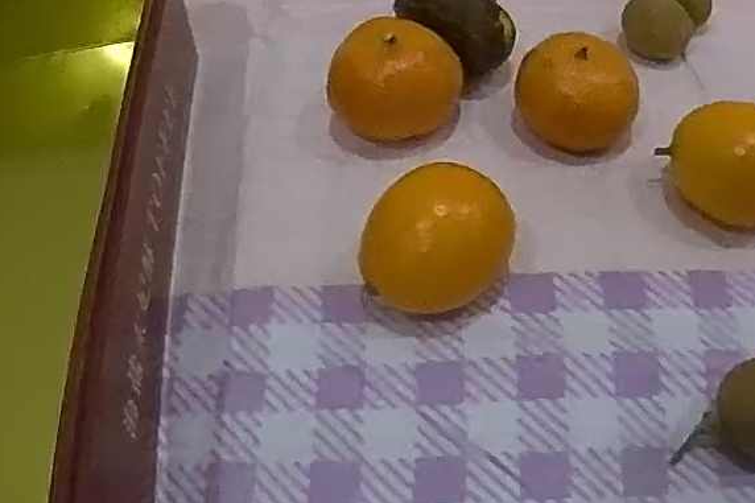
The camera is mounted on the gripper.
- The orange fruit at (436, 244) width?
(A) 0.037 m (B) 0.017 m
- (A) 0.037 m
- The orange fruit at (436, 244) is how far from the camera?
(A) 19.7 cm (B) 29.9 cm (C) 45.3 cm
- (A) 19.7 cm
